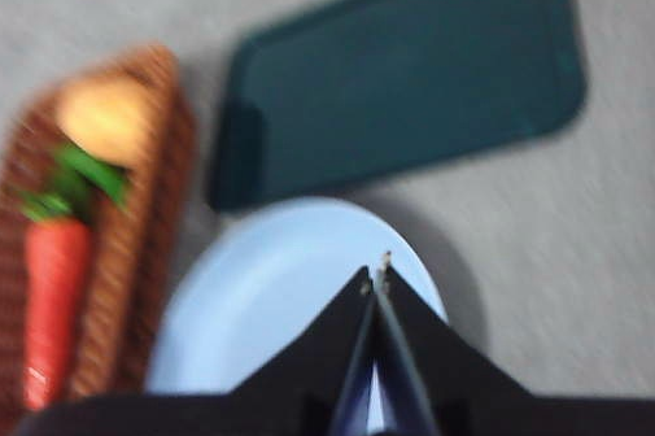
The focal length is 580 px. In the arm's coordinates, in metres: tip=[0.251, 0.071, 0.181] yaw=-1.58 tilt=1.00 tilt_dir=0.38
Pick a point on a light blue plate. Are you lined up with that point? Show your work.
Light blue plate: at (271, 273)
Where the gripper would land if lowered vertically: (577, 410)
Offset right in the picture ≈ -0.175 m
Offset up in the picture ≈ 0.091 m
Picture right, in the arm's axes = (cos(yaw), sin(yaw)) = (cos(-1.58), sin(-1.58)) = (-0.009, -1.000)
Picture up, in the arm's axes = (-sin(yaw), cos(yaw)) = (1.000, -0.009)
Move = offset right · picture right + offset up · picture up = -0.175 · (-0.009, -1.000) + 0.091 · (1.000, -0.009) = (0.093, 0.174) m
New position = tip + move = (0.251, 0.071) + (0.093, 0.174) = (0.344, 0.245) m
Length of the move = √(0.093² + 0.174²) = 0.197 m
Lined up (within 0.02 m)? 0.197 ≥ 0.02, so no
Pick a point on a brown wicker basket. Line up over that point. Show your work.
Brown wicker basket: at (134, 235)
Where the gripper would land if lowered vertically: (577, 410)
Offset right in the picture ≈ -0.240 m
Offset up in the picture ≈ 0.109 m
Picture right, in the arm's axes = (cos(yaw), sin(yaw)) = (cos(-1.58), sin(-1.58)) = (-0.009, -1.000)
Picture up, in the arm's axes = (-sin(yaw), cos(yaw)) = (1.000, -0.009)
Move = offset right · picture right + offset up · picture up = -0.240 · (-0.009, -1.000) + 0.109 · (1.000, -0.009) = (0.111, 0.239) m
New position = tip + move = (0.251, 0.071) + (0.111, 0.239) = (0.362, 0.310) m
Length of the move = √(0.111² + 0.239²) = 0.264 m
Lined up already (within 0.02 m)? 0.264 ≥ 0.02, so no
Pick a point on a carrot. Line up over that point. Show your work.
Carrot: at (59, 242)
Where the gripper would land if lowered vertically: (577, 410)
Offset right in the picture ≈ -0.350 m
Offset up in the picture ≈ 0.134 m
Picture right, in the arm's axes = (cos(yaw), sin(yaw)) = (cos(-1.58), sin(-1.58)) = (-0.009, -1.000)
Picture up, in the arm's axes = (-sin(yaw), cos(yaw)) = (1.000, -0.009)
Move = offset right · picture right + offset up · picture up = -0.350 · (-0.009, -1.000) + 0.134 · (1.000, -0.009) = (0.137, 0.349) m
New position = tip + move = (0.251, 0.071) + (0.137, 0.349) = (0.388, 0.420) m
Length of the move = √(0.137² + 0.349²) = 0.375 m
Lined up already (within 0.02 m)? 0.375 ≥ 0.02, so no
